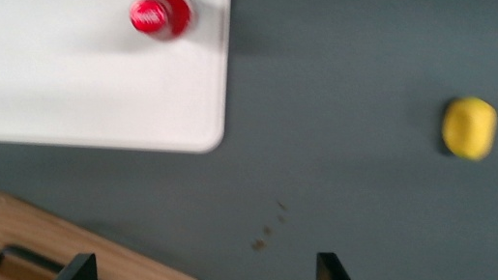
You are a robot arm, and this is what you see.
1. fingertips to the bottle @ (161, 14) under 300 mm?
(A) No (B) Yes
B
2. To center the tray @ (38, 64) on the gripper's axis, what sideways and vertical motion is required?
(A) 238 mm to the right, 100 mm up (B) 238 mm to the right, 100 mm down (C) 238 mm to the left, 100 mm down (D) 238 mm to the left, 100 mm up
D
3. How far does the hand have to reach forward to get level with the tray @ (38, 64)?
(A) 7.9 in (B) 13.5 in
B
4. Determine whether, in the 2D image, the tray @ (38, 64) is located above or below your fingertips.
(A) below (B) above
B
